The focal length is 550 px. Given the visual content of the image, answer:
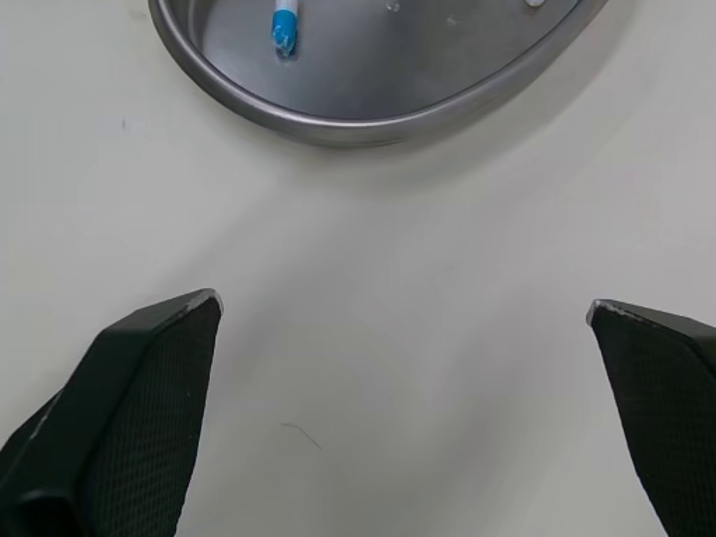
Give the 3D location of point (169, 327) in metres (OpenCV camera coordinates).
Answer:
(-0.027, 0.008, 0.077)

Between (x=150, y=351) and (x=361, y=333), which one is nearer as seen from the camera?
(x=150, y=351)

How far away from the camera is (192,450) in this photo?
0.279 feet

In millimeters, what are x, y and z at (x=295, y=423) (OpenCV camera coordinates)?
(-17, 43, 150)

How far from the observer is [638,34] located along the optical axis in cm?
18.5

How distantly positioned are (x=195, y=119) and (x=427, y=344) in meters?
0.103

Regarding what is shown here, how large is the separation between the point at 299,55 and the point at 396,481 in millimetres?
136

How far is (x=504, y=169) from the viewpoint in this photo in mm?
174

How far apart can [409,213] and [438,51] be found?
59 millimetres

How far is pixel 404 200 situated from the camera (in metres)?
0.172

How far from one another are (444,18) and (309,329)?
11.6cm

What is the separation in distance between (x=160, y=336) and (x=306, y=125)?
0.096 meters

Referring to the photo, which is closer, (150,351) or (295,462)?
(150,351)

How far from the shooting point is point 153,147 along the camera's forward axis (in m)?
0.174

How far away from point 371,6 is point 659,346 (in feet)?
0.500

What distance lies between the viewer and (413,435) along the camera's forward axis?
153 millimetres

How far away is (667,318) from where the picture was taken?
3.30 inches

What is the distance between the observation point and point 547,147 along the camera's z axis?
17.6 cm

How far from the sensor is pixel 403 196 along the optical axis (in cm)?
17.2

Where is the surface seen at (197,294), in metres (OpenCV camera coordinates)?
(-0.029, 0.005, 0.099)

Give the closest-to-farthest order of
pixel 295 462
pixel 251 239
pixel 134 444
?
1. pixel 134 444
2. pixel 295 462
3. pixel 251 239

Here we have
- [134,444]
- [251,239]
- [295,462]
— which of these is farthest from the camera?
[251,239]

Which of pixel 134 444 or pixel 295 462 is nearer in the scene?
pixel 134 444
